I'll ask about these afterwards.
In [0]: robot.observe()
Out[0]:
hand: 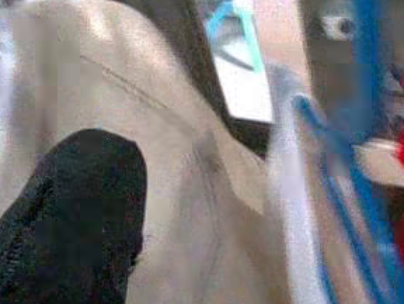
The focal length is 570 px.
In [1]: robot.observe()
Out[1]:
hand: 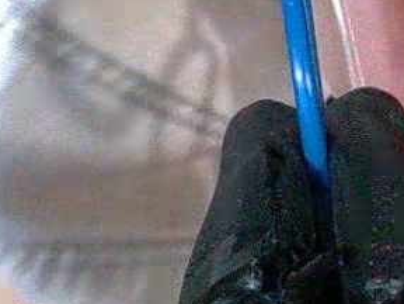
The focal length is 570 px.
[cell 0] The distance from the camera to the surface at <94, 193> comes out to 8.6 cm.
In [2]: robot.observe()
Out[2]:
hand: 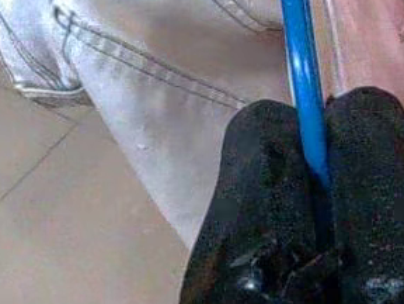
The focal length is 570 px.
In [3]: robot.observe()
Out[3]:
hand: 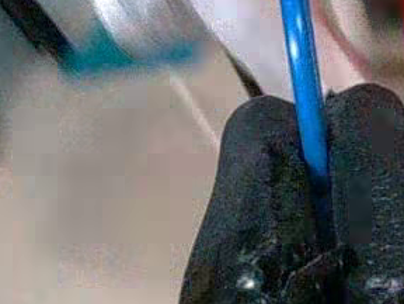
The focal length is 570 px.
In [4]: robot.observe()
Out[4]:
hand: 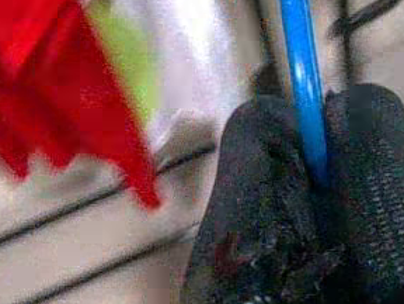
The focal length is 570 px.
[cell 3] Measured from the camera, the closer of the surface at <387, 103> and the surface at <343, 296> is the surface at <343, 296>.
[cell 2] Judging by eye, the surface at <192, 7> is 22.6 cm from the camera.
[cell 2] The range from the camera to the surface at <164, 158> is 25.0 cm.
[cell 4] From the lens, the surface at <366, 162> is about 7.0 cm away.
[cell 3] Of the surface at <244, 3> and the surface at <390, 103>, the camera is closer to the surface at <390, 103>.
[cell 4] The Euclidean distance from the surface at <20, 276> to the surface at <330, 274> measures 95.3 cm.
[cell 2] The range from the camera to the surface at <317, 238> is 7.2 cm.
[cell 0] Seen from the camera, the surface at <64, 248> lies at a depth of 7.6 cm.
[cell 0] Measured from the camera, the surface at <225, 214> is 38.3 cm away.
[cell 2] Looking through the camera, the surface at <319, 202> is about 7.6 cm away.
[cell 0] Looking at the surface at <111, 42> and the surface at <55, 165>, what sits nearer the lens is the surface at <55, 165>.
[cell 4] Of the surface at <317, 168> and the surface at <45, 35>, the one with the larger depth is the surface at <45, 35>.
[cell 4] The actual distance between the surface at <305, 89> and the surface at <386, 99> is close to 1.3 cm.
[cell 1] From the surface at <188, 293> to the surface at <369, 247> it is 2.0 cm.
